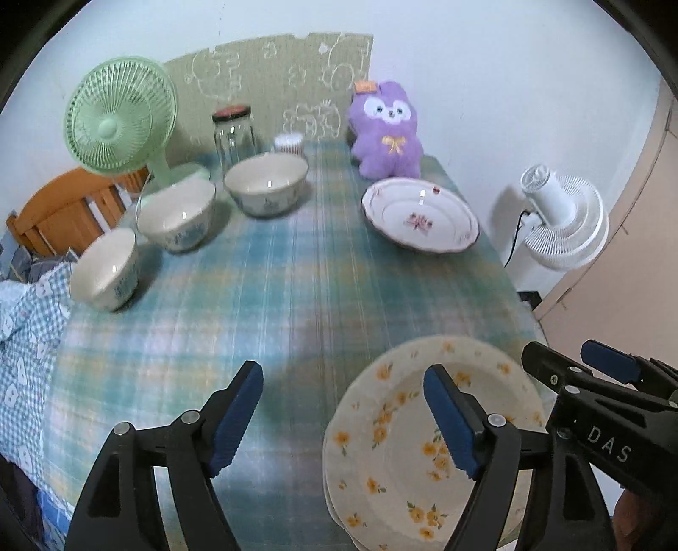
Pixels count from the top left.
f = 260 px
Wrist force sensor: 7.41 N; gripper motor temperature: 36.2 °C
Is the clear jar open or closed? The jar is closed with a lid.
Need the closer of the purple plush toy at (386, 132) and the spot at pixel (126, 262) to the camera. The spot at pixel (126, 262).
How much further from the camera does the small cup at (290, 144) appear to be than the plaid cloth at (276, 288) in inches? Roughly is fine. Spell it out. Four inches.
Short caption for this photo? Dishes and a plush on a table
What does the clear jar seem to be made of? It seems to be made of glass.
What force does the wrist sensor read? The wrist force sensor reads 7.41 N.
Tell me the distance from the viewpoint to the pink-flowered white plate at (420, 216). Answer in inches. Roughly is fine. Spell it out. Fifteen inches.
